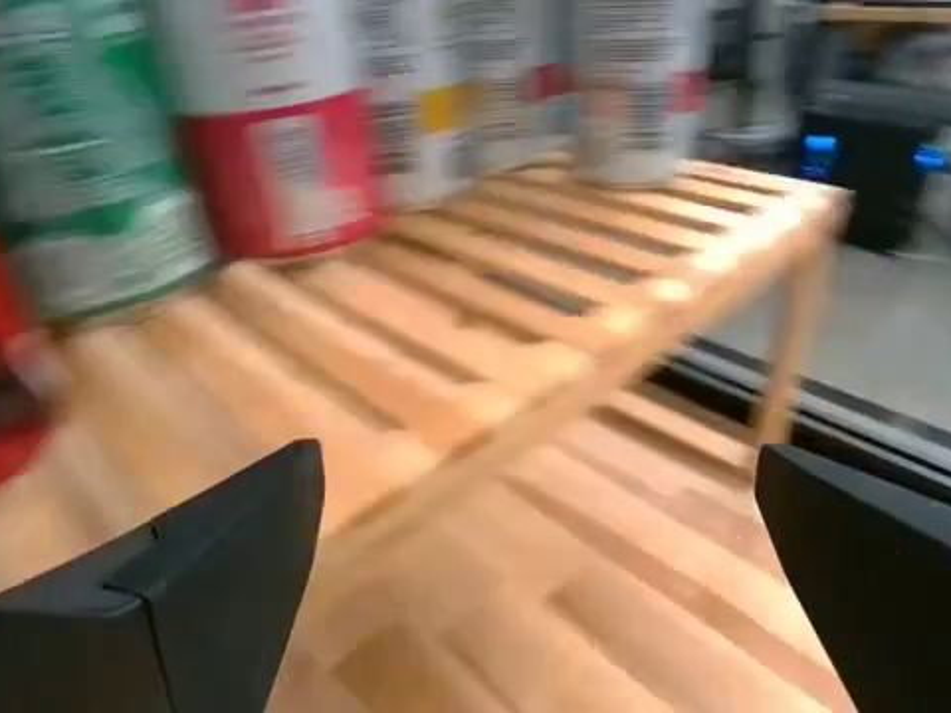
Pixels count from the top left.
From the tips of the fingers, how far is it to the green can @ (36, 66) (cm)? Format: JSON Answer: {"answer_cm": 16.7}
Question for the scene: gripper goes 24cm ahead in its facing direction — is the red can @ (256, 52) still beyond it? Format: JSON Answer: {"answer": false}
I need to center on the red can @ (256, 52). Shift left or right? Format: JSON Answer: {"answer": "left"}
How far vertically does the red can @ (256, 52) sit from the gripper's forward line, in the gripper's own frame (cm)? Format: JSON Count down as positive. Answer: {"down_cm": -7.4}
